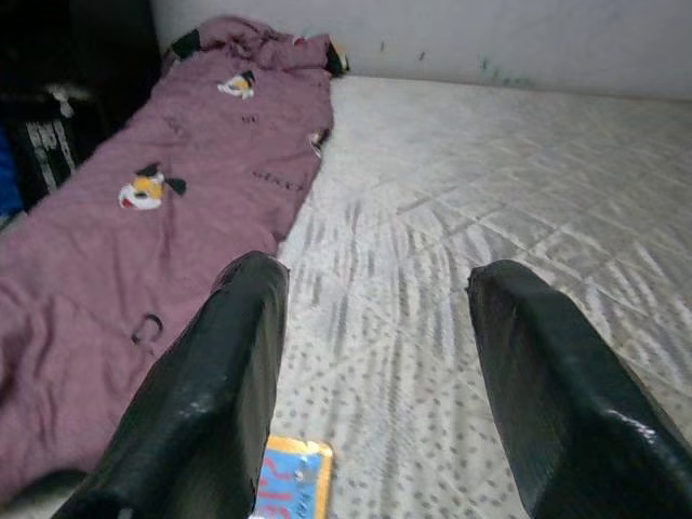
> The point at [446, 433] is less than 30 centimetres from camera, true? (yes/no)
no
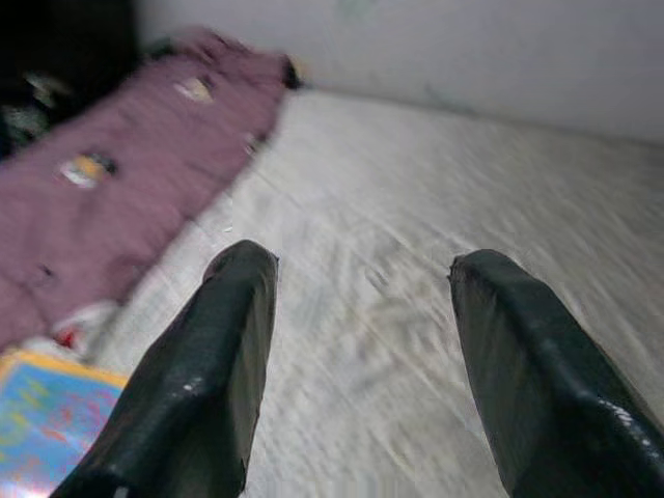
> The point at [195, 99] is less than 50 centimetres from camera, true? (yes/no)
no
